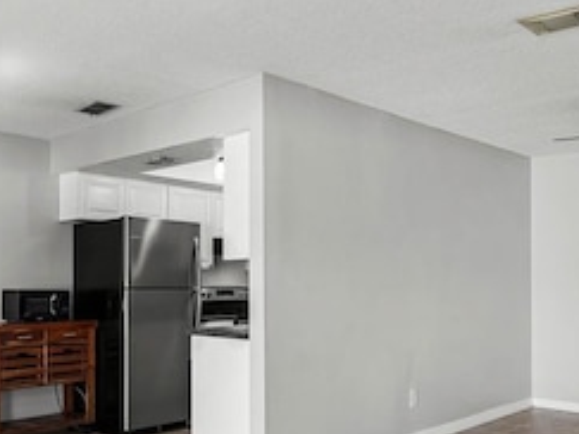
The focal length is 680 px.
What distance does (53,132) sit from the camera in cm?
550

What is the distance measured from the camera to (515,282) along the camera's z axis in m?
6.60

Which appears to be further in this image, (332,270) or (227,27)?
(332,270)

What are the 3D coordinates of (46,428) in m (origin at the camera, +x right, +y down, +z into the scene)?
(-1.90, 1.65, 5.02)

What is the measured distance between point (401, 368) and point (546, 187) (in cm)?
287

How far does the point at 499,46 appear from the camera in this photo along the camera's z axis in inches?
144

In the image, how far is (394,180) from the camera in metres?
5.05

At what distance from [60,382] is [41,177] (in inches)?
68.6

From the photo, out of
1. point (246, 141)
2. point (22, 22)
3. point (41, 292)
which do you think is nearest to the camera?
point (22, 22)

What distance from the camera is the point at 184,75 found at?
4.06 metres

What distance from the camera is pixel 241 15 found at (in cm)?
319

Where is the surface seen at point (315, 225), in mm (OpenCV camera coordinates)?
(154, 68, 4333)

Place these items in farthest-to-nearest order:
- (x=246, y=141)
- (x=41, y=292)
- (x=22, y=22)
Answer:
(x=41, y=292) > (x=246, y=141) > (x=22, y=22)

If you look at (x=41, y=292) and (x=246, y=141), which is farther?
(x=41, y=292)

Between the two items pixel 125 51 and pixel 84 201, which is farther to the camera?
pixel 84 201

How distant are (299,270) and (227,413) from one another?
101 cm

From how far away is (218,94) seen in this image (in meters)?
4.31

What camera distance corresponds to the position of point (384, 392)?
188 inches

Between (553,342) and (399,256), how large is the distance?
2.55m

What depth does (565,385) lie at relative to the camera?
653 centimetres

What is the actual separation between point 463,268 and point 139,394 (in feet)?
9.48

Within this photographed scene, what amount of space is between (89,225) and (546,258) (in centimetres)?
437

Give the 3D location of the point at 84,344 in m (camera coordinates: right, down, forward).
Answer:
(-1.67, 1.04, 5.29)
